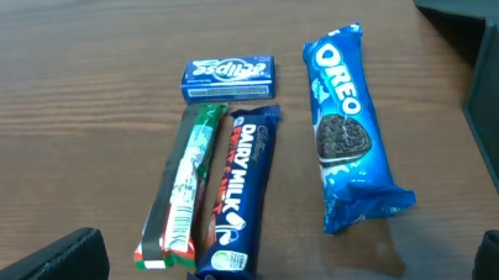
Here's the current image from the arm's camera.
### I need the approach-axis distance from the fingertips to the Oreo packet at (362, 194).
4.5 inches.

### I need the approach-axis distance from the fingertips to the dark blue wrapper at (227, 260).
3.7 inches.

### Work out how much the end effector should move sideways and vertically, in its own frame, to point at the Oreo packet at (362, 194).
Right by 1.7 inches, down by 2.8 inches.

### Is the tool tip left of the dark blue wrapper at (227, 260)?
Nope.

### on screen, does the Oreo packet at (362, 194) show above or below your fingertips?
Above.

